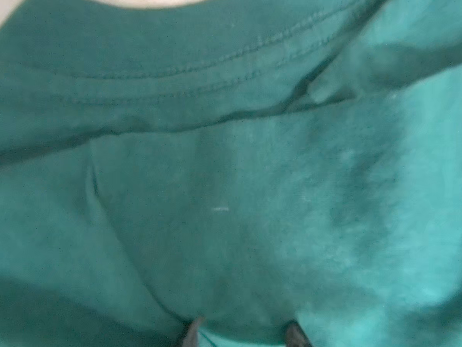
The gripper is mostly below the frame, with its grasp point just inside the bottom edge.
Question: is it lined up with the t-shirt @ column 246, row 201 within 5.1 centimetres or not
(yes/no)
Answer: Yes.

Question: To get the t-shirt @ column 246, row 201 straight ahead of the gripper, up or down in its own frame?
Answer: Up.

